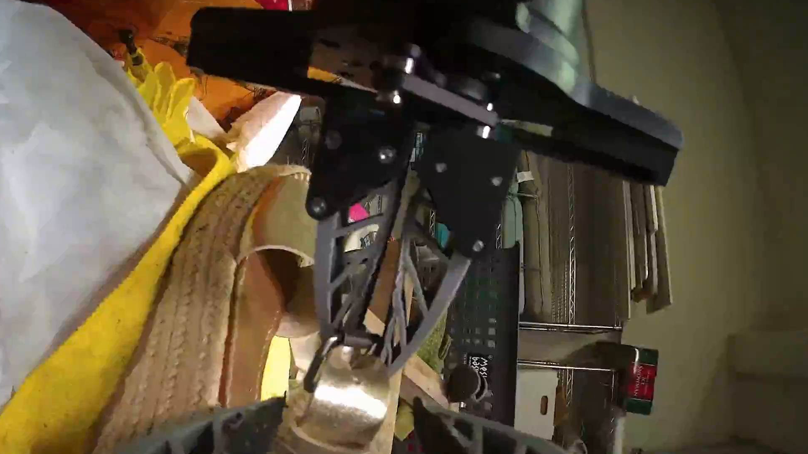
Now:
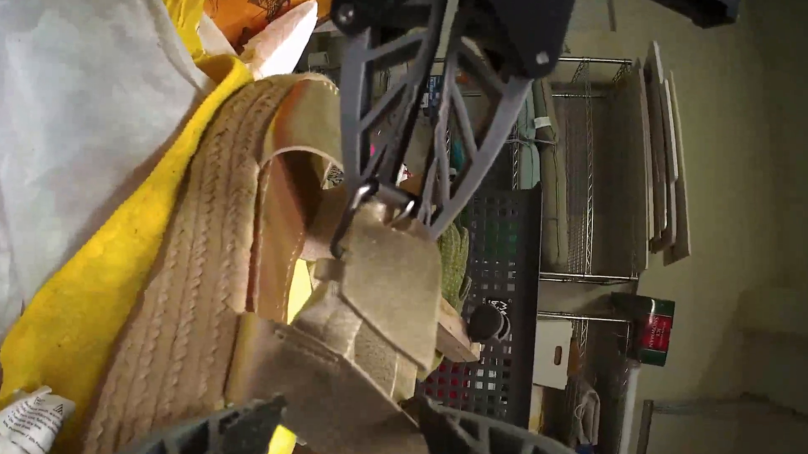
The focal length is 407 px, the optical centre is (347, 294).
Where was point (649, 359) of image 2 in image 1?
[634, 408]
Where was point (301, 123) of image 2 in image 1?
[277, 220]
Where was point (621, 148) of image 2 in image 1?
[602, 200]
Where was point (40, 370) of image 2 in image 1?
[28, 449]
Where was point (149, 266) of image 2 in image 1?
[130, 355]
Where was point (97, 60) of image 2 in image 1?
[87, 164]
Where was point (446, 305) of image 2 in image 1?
[425, 366]
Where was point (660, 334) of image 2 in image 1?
[644, 382]
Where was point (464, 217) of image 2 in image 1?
hidden
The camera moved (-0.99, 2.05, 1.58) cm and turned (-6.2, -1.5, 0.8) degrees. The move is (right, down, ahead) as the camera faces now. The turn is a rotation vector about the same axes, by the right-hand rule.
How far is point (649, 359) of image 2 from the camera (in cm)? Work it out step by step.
In image 1: (634, 408)
Lens distortion: too large to triangulate
Depth by eye ≈ 180.3 cm
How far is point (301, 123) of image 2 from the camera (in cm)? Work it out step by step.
In image 1: (277, 220)
Lens distortion: small
Corrected for the turn = (277, 220) rotated by (6.2, 1.5, -0.8) degrees = (285, 175)
Disparity in y = 175 - 123 = 52 px
Pixels from centre = 175 - 294 = -119 px
Depth = (focal length · move down - pixels from centre · move ahead) / disparity = (407 · 2.05 - (-119) · 1.58) / 52 = (834.35 - (-188.02)) / 52 = 1022.37 / 52 = 19.7 cm
